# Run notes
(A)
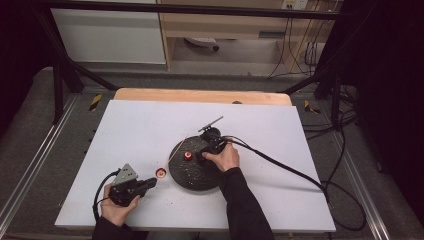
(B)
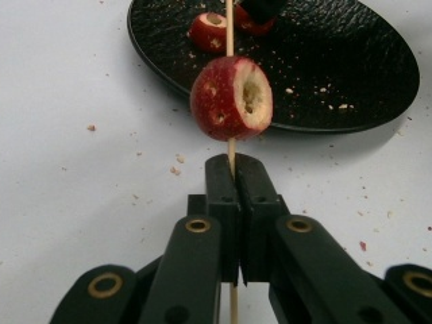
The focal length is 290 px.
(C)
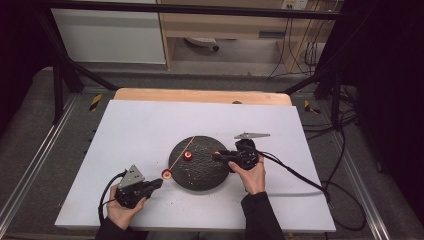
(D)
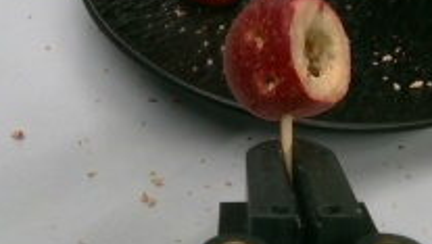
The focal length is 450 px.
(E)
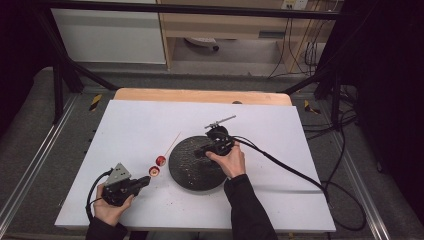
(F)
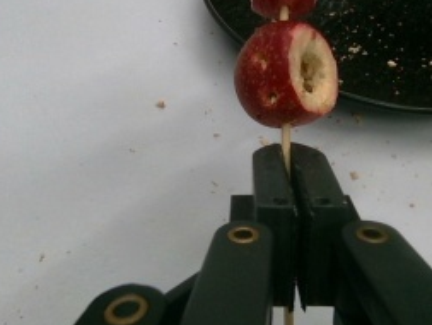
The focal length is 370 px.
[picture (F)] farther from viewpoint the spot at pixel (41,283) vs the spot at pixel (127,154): The spot at pixel (127,154)
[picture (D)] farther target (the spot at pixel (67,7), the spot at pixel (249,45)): The spot at pixel (67,7)
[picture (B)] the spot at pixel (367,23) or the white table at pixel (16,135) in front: The white table at pixel (16,135)
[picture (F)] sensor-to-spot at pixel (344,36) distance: 20.5 centimeters
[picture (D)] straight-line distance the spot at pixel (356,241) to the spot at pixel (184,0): 15.6 centimeters
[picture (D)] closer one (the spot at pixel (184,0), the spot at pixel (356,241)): The spot at pixel (356,241)
